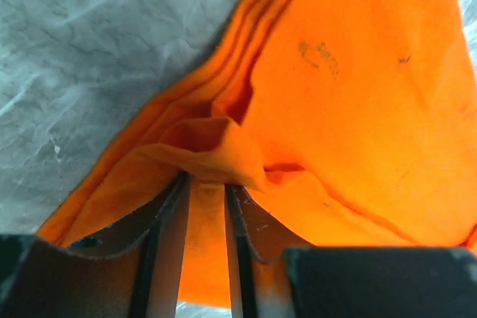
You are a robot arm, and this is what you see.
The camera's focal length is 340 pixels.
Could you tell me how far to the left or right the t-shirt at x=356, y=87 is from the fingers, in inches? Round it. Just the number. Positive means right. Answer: 3
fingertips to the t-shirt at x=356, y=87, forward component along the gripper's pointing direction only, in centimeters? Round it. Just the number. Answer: 4
